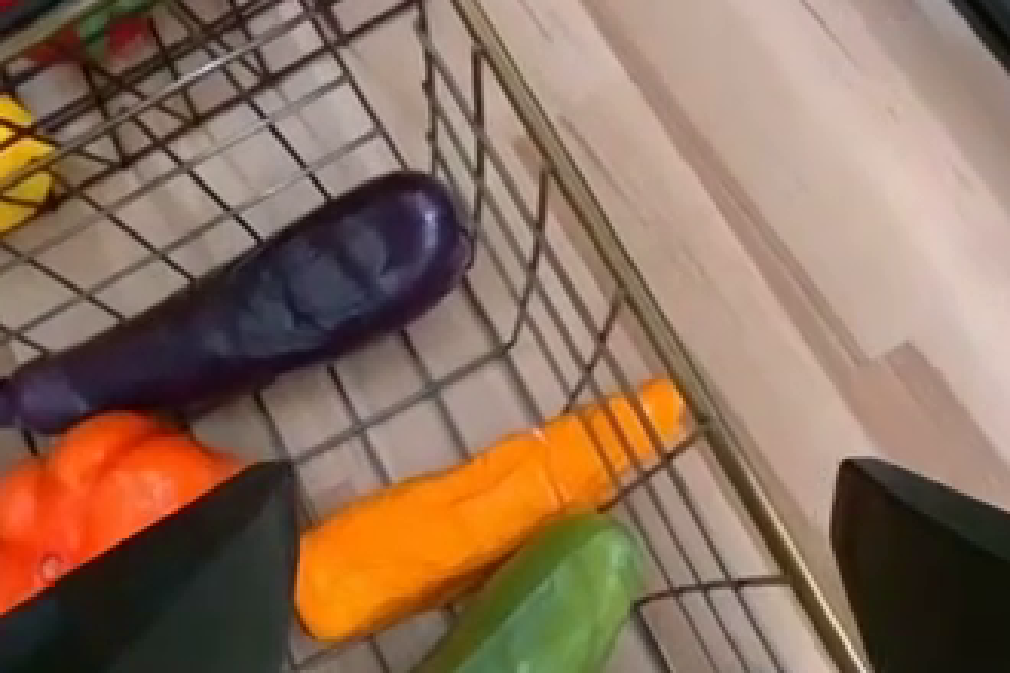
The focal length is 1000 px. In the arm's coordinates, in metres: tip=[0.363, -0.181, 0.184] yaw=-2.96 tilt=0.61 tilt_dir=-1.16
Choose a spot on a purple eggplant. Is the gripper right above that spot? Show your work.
Purple eggplant: pixel (243, 307)
Going straight down, the gripper lands at: (624, 546)
Offset right in the picture ≈ -0.106 m
Offset up in the picture ≈ 0.068 m
Picture right, in the arm's axes = (cos(yaw), sin(yaw)) = (cos(-2.96), sin(-2.96)) = (-0.984, -0.181)
Picture up, in the arm's axes = (-sin(yaw), cos(yaw)) = (0.181, -0.984)
Move = offset right · picture right + offset up · picture up = -0.106 · (-0.984, -0.181) + 0.068 · (0.181, -0.984) = (0.117, -0.048) m
Target = tip + move = (0.363, -0.181) + (0.117, -0.048) = (0.480, -0.229) m
Length of the move = √(0.117² + (-0.048)²) = 0.126 m
Lined up (within 0.02 m)? 0.126 ≥ 0.02, so no
